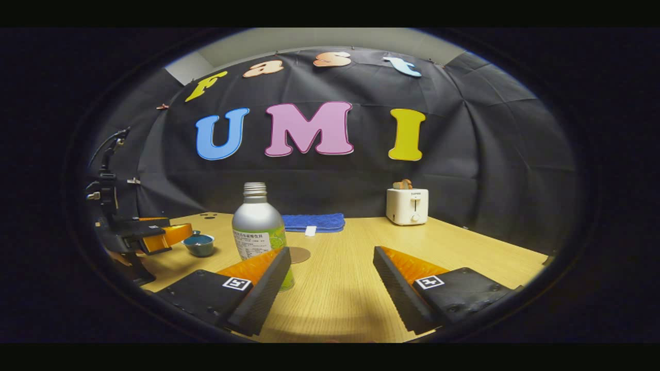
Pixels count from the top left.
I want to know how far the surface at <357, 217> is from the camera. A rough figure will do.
0.69 m
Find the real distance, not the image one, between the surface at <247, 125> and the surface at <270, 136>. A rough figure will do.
0.14 m
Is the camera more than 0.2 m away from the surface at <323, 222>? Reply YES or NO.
YES
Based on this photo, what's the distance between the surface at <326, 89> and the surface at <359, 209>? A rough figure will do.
0.61 m
